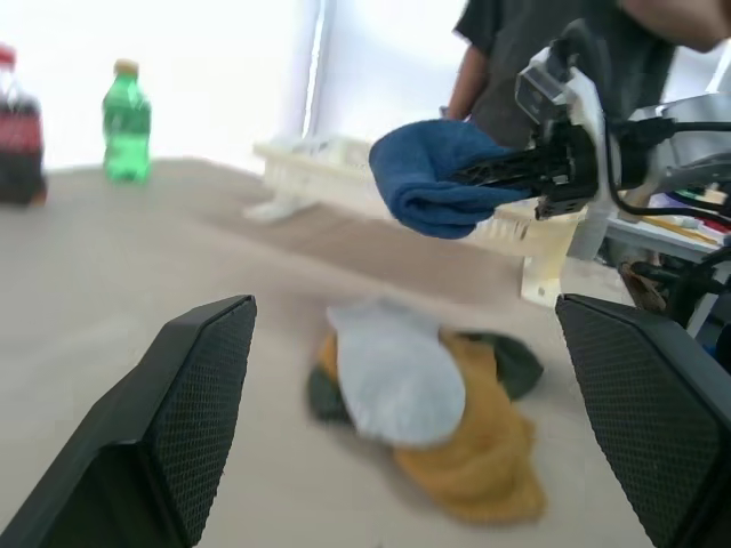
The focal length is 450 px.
In camera coordinates, the spot at pixel (667, 510) has a depth of 6.5cm.
In this image, the depth of the spot at pixel (525, 224) is roughly 41.4cm.
Between the spot at pixel (415, 179) and the spot at pixel (613, 346), the object deeper in the scene is the spot at pixel (415, 179).
In this image, the depth of the spot at pixel (530, 494) is roughly 22.0cm.
The camera's distance to the spot at pixel (78, 378) comes out to 25.7cm.
The spot at pixel (78, 378) lies at a distance from the spot at pixel (613, 346) of about 28.0cm.
